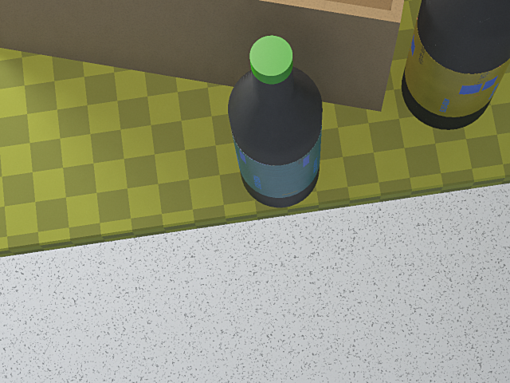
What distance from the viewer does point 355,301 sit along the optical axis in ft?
6.47

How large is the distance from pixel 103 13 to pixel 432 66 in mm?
287

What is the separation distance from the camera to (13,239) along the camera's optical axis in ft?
3.48

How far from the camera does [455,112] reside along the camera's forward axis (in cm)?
102.0

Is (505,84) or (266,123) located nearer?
(266,123)

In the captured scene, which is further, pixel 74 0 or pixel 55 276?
pixel 55 276

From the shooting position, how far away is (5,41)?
1.09m

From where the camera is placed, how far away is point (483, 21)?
0.83 m

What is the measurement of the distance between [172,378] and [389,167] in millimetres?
994

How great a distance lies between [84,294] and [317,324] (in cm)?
42.3

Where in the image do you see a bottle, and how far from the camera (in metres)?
(276, 126), 0.853 metres

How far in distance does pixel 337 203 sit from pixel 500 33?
0.28 m

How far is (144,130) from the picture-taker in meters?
1.08

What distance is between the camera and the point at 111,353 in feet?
6.46

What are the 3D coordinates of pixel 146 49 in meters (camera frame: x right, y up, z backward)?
(-0.101, 0.132, -1.033)

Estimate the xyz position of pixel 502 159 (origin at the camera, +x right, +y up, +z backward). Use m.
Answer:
(0.237, 0.030, -1.061)

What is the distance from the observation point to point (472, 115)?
104.1 centimetres
